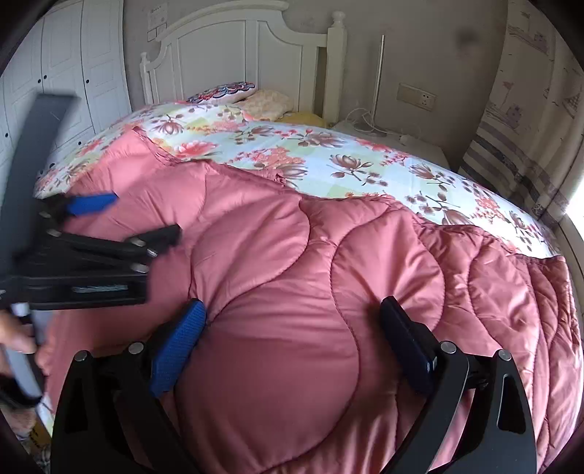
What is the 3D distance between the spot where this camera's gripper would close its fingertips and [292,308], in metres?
0.02

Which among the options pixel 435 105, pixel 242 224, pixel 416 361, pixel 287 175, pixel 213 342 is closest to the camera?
pixel 416 361

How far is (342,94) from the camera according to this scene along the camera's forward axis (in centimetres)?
88.0

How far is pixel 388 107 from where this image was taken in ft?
2.74

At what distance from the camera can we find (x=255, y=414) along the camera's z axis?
0.232 ft

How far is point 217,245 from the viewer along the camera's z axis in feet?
0.45

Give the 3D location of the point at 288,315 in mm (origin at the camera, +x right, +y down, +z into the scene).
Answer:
(-2, 35, 103)

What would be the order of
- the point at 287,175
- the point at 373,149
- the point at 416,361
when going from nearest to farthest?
the point at 416,361 → the point at 287,175 → the point at 373,149

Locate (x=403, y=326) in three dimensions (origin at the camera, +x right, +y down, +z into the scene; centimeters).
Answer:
(4.7, 3.6, 8.5)

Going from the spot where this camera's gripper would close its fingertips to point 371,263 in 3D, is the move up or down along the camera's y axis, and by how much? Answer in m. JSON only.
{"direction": "up", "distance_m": 0.024}

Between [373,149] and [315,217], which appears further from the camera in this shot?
[373,149]

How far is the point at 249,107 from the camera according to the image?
2.648 ft

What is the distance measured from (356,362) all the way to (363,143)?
38.7 cm

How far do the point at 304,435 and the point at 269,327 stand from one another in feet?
0.17

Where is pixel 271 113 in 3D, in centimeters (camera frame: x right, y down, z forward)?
(-9.8, -55.0, 85.5)

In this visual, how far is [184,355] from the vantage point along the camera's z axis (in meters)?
0.08

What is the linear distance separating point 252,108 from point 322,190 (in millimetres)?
761

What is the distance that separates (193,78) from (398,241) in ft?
5.11

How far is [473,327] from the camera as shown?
0.309ft

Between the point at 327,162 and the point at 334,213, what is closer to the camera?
the point at 334,213

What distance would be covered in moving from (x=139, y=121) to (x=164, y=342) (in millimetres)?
516

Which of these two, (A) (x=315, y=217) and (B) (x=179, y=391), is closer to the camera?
(B) (x=179, y=391)

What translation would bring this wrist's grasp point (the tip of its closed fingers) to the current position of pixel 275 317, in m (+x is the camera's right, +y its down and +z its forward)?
(-0.010, -0.001, -0.027)

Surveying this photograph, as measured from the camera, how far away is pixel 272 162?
0.31 metres

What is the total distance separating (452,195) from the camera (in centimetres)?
28.0

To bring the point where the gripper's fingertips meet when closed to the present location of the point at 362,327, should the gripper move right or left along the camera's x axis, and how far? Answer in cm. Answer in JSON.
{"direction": "right", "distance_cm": 3.3}

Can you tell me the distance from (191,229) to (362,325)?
5.35 inches
